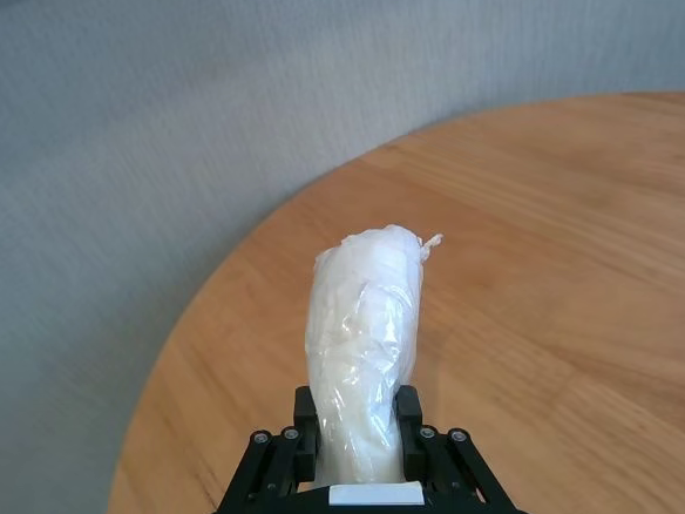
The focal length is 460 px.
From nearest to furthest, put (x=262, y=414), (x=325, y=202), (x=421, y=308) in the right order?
(x=262, y=414) → (x=421, y=308) → (x=325, y=202)

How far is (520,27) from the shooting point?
45.4 centimetres

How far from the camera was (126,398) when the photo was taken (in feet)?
1.64

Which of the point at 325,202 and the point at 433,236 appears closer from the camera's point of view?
the point at 433,236

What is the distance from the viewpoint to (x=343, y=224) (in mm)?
386

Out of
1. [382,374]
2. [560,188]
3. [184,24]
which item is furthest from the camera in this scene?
[560,188]

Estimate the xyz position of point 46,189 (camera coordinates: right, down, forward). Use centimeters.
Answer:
(-22.8, -5.2, 34.6)

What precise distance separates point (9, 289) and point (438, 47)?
0.43 metres

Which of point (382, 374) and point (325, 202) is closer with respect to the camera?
point (382, 374)

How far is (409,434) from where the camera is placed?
0.491 feet

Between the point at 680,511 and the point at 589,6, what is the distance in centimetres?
46.9

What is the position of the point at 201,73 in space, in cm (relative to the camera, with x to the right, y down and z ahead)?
(-10.8, -14.0, 35.0)

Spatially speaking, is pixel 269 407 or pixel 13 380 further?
pixel 13 380

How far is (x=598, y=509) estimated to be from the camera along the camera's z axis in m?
0.20

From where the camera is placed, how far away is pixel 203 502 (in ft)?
0.80

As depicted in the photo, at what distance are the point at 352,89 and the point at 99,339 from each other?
13.38 inches

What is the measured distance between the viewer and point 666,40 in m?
0.55

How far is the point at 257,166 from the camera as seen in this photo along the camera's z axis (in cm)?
41.4

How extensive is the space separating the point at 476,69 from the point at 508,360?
12.37 inches

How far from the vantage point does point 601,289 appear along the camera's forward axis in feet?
0.93

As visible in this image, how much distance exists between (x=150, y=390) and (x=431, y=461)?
23.7cm

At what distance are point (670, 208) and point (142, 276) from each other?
0.43 m

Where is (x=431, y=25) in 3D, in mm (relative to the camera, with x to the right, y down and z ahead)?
(78, -204, 412)
